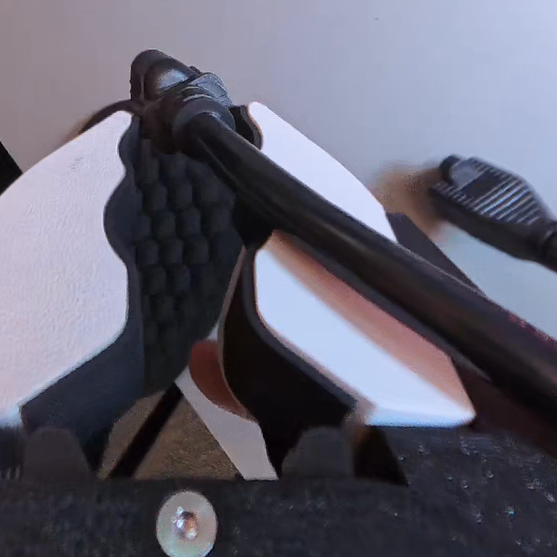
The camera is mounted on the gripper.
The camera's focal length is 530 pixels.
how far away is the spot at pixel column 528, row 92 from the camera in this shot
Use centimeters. 24.0 cm
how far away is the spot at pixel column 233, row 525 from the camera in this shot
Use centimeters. 5.7 cm
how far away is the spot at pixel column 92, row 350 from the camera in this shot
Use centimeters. 7.0 cm
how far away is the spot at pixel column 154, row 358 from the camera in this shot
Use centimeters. 33.3 cm
